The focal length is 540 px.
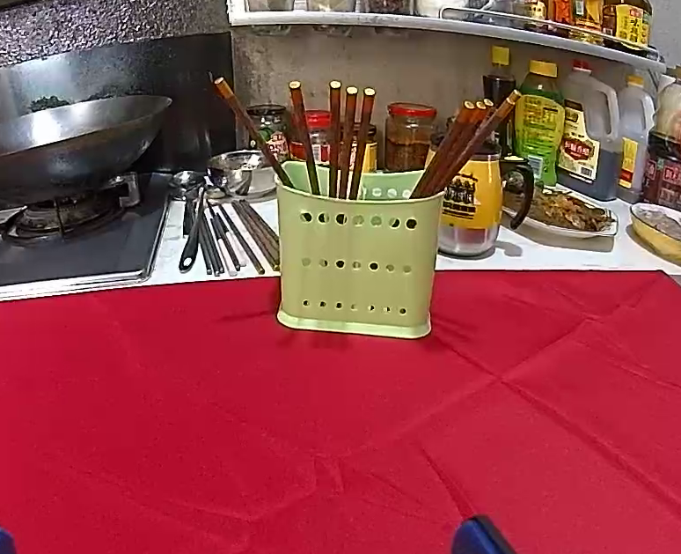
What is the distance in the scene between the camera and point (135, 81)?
85.2 centimetres

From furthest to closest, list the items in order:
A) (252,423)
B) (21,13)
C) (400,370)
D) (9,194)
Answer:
1. (21,13)
2. (9,194)
3. (400,370)
4. (252,423)

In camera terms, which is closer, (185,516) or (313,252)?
(185,516)

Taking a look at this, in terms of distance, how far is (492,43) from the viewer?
3.061ft

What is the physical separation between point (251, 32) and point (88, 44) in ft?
0.91

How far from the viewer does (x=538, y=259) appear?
0.68m

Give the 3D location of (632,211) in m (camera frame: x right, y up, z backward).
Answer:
(0.480, 0.125, -0.796)

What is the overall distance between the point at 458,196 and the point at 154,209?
426mm

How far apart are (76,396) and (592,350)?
47.1 centimetres

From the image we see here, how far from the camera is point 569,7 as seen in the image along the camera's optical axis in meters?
0.84

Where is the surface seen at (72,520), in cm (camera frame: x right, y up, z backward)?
(-16.3, -14.9, -28.1)

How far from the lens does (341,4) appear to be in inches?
30.72

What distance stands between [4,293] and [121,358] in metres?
0.22

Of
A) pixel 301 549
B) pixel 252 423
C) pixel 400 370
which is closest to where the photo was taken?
pixel 301 549

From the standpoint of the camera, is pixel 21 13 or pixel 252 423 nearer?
pixel 252 423

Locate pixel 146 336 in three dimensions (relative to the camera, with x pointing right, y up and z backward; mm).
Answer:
(-176, -52, -469)

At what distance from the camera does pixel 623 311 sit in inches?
22.39

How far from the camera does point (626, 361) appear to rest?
1.574ft

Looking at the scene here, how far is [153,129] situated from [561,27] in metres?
0.70

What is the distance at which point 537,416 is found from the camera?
401 mm

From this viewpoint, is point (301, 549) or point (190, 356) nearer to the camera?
point (301, 549)

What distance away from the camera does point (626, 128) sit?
944 mm

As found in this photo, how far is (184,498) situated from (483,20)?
0.83 meters
